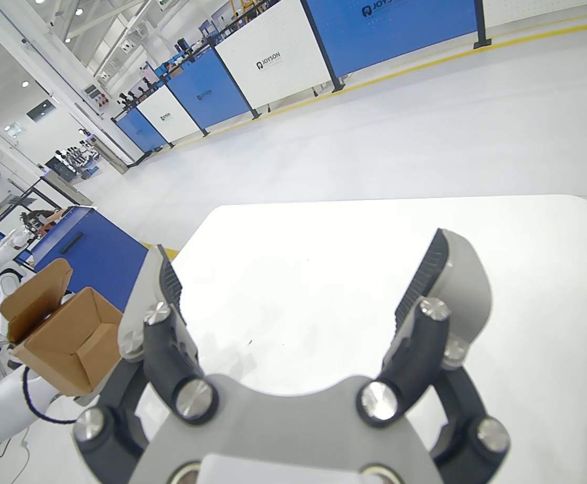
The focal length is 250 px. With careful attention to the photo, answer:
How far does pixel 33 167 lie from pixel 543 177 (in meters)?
7.742

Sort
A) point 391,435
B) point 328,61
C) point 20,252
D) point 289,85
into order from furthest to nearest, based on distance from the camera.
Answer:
point 289,85 > point 328,61 > point 20,252 > point 391,435

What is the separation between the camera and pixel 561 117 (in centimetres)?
130.8

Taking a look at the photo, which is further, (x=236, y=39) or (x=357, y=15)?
(x=236, y=39)

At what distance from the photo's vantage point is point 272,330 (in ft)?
1.630

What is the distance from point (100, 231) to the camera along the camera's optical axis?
1321 millimetres

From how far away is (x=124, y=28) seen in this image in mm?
4529

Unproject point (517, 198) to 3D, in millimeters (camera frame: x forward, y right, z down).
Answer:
(438, 400, -78)

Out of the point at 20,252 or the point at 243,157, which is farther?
the point at 243,157

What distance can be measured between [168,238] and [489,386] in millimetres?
2776

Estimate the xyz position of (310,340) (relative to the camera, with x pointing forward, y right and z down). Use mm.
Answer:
(449, 36, 172)

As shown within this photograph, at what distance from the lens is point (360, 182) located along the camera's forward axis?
69.86 inches

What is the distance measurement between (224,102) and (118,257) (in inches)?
138.60

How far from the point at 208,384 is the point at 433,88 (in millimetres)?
2781

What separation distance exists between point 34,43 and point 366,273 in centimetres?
692.0

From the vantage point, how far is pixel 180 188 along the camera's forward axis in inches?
136.21

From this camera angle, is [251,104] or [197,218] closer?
[197,218]

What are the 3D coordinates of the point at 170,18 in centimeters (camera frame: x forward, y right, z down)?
(419.5, -228.1, -418.7)

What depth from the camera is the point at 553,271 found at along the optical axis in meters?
0.346

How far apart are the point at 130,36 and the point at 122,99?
1271 mm

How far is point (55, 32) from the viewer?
419.9 cm

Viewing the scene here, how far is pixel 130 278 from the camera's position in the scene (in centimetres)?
148.1

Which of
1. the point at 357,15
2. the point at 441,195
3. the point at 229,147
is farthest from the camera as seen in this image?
the point at 229,147
